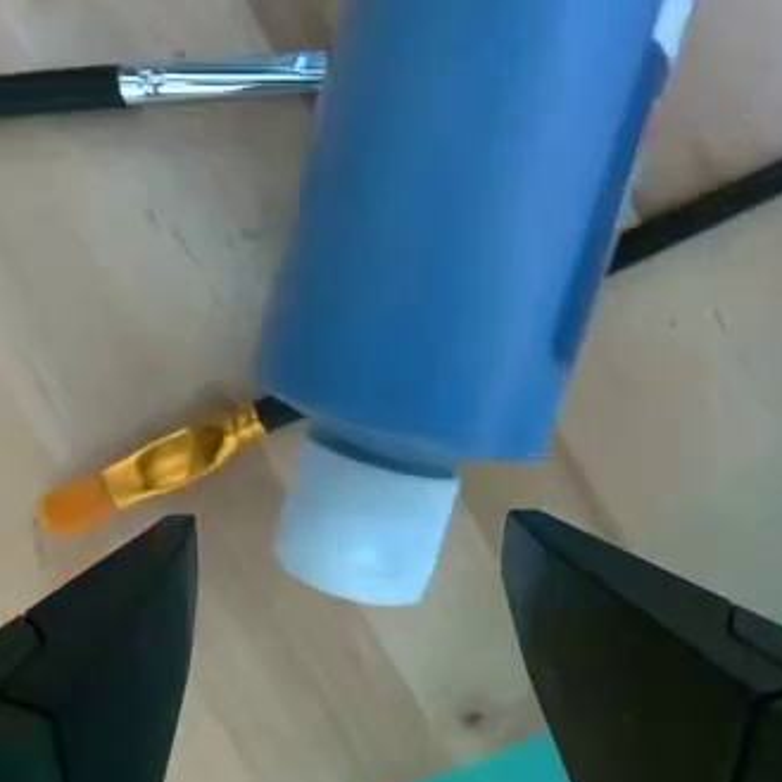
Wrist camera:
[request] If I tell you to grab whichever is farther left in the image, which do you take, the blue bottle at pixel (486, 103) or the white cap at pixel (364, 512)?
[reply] The white cap
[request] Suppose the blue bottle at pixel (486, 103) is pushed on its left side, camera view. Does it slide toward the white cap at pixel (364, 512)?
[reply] No
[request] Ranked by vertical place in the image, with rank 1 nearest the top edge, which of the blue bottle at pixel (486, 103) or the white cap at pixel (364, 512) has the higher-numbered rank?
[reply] The white cap
